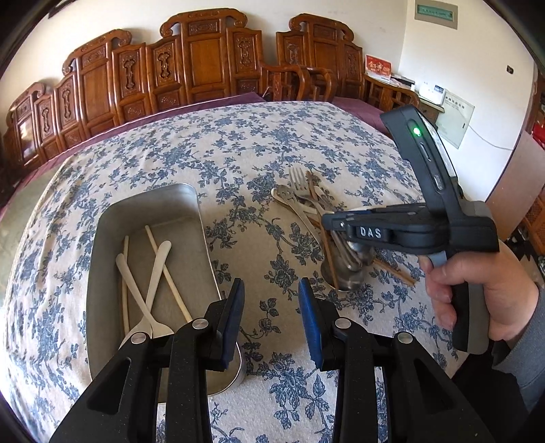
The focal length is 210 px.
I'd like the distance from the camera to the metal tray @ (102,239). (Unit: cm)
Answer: ~17.2 cm
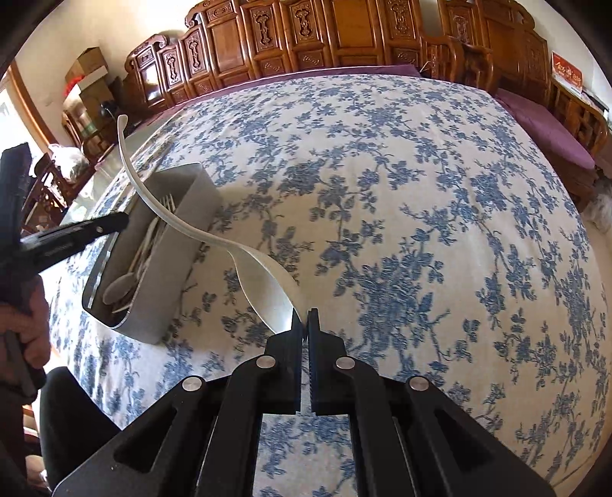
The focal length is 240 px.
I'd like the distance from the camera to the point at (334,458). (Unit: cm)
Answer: ~11.9 cm
